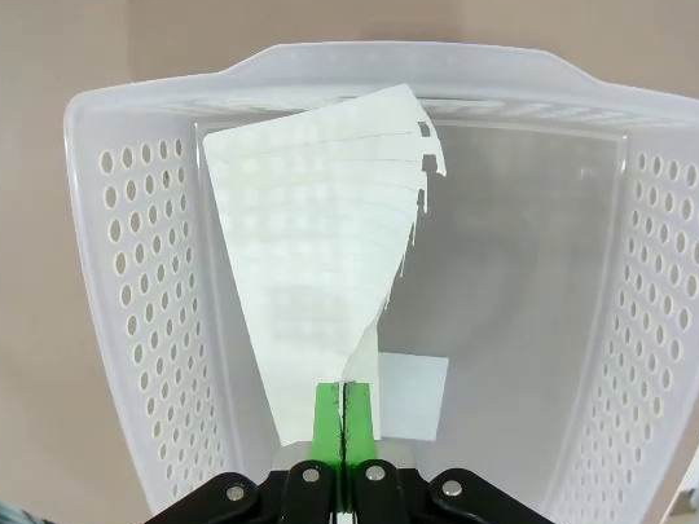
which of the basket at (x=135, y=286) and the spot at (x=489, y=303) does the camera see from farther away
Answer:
the spot at (x=489, y=303)
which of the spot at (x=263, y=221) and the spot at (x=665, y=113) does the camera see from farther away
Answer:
the spot at (x=263, y=221)
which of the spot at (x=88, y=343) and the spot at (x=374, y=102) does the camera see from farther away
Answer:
the spot at (x=88, y=343)
